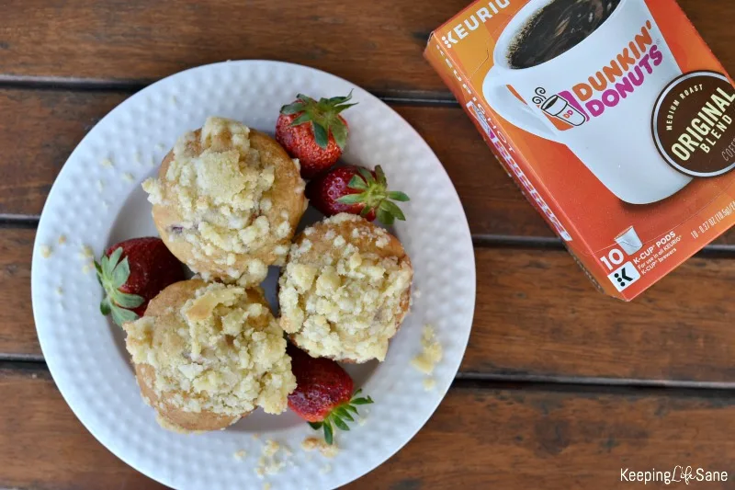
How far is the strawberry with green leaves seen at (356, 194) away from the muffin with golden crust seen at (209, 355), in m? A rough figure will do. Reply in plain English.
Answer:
roughly 0.10 metres
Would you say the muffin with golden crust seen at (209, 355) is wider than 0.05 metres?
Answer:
yep
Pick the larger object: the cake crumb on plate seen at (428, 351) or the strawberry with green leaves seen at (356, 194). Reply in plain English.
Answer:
The bigger one is the strawberry with green leaves.
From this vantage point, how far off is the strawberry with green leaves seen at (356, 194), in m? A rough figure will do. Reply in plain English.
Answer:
About 0.39 metres from the camera.
